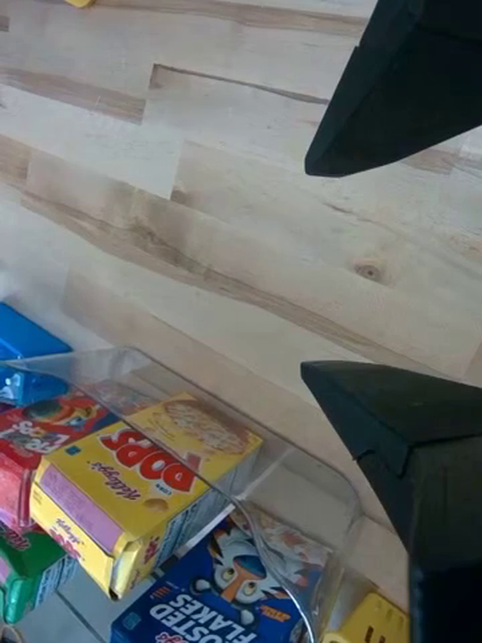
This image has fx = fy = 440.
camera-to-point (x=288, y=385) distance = 286 millimeters.
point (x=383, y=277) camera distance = 244 millimeters.
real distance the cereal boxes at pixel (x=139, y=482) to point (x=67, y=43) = 344 millimeters.
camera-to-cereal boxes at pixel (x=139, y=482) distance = 230 millimeters.
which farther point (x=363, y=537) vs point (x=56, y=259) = Point (x=56, y=259).
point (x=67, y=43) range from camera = 345 millimeters.
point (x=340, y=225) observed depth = 252 millimeters.
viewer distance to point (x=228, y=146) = 282 millimeters.
